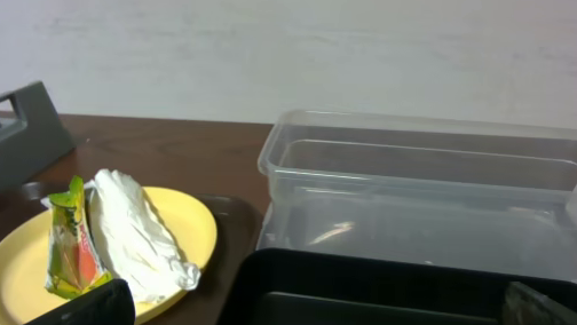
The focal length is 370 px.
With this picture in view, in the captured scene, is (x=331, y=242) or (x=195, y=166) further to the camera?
(x=195, y=166)

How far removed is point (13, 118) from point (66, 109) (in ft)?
0.697

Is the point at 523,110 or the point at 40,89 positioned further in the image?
the point at 523,110

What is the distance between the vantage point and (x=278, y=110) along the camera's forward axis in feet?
2.032

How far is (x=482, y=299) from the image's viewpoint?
10.85 inches

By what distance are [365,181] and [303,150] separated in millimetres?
137

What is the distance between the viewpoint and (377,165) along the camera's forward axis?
0.403m

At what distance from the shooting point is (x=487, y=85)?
56.0 cm

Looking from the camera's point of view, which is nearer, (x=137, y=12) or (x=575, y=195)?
(x=575, y=195)

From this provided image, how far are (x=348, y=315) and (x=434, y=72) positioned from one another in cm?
41.7

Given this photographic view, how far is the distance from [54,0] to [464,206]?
629mm

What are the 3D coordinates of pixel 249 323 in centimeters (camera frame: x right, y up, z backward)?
(-3.0, -12.2, -27.9)

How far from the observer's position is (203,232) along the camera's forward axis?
0.359 meters

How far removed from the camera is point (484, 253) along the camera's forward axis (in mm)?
304

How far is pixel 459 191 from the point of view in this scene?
26.6 cm

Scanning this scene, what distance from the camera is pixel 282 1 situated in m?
0.541

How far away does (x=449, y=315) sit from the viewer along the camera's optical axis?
285mm

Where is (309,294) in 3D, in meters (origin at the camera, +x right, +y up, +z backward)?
(0.018, -0.110, -0.303)

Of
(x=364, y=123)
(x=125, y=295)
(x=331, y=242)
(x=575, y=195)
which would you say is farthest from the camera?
(x=364, y=123)

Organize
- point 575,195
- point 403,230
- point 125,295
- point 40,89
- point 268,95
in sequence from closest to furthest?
point 125,295, point 575,195, point 403,230, point 40,89, point 268,95

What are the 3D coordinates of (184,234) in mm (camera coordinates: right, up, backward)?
(-100, -70, -365)

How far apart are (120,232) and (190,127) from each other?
30.3 centimetres

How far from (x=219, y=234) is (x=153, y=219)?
0.210 feet
